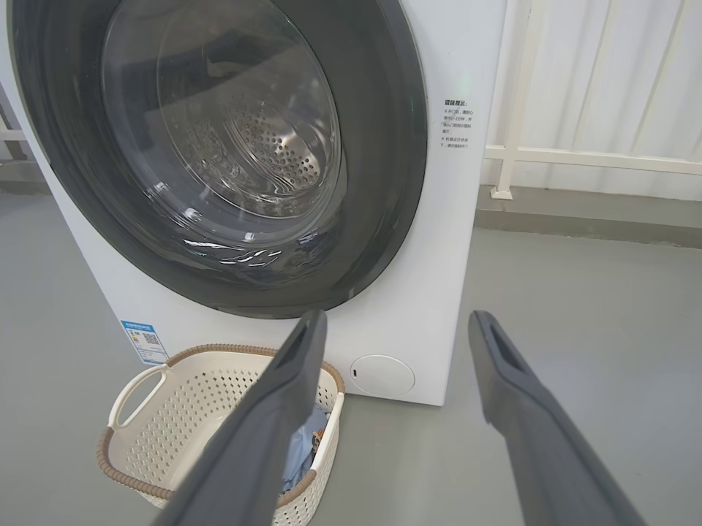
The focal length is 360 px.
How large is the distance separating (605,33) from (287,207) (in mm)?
1083

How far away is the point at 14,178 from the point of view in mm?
1599

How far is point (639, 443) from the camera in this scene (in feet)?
1.741

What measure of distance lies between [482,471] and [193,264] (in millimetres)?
507

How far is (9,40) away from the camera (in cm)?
39.4

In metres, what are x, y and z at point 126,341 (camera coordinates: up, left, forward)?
(-0.167, 0.476, 0.806)

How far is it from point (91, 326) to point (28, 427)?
0.863ft

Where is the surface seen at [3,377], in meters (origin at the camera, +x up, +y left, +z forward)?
(-0.226, 0.684, 0.744)

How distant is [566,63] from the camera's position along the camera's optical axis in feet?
3.334

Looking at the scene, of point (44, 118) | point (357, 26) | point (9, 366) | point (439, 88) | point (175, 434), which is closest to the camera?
point (357, 26)

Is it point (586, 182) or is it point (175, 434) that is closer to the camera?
point (175, 434)

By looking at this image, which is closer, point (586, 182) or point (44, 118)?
point (44, 118)

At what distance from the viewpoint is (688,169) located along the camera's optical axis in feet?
3.366

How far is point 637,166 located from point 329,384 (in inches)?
46.57

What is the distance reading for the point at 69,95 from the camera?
0.430 meters

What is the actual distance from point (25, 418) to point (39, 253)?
2.346ft

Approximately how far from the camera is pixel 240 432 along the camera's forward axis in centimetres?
6.7

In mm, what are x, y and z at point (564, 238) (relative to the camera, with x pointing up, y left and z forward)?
(80, -701, 1132)

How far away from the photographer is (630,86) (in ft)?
3.265

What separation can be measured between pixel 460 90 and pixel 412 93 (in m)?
0.064

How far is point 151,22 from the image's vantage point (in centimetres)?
39.2

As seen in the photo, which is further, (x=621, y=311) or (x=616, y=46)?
(x=616, y=46)

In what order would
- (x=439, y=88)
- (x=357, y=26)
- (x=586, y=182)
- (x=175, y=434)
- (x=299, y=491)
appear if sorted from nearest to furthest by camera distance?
(x=357, y=26)
(x=439, y=88)
(x=299, y=491)
(x=175, y=434)
(x=586, y=182)
